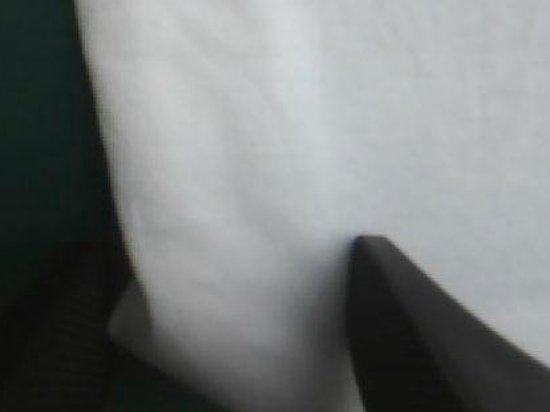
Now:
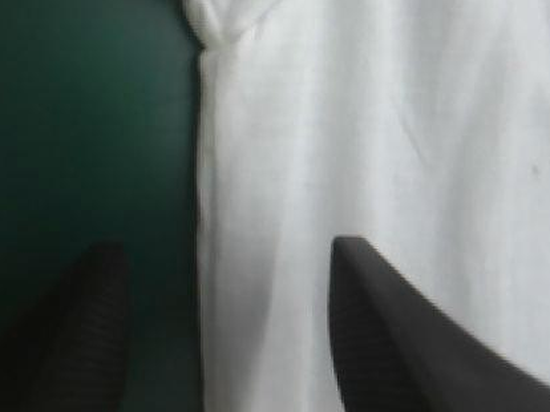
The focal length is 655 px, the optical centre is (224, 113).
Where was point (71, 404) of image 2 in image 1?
on the gripper
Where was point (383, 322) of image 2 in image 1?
on the gripper
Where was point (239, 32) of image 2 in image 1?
out of view
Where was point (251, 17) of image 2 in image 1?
out of view
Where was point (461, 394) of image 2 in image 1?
on the gripper
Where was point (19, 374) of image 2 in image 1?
on the gripper
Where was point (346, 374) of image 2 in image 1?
on the gripper
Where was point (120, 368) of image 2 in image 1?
on the gripper
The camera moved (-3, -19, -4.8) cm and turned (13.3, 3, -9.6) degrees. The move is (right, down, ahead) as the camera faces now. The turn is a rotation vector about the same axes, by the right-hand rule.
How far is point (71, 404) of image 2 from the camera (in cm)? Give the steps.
Same point in image 1: it moves with the camera, so can't triangulate
Depth: about 8.1 cm
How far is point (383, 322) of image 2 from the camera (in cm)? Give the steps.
Same point in image 1: it moves with the camera, so can't triangulate
Depth: about 8.7 cm
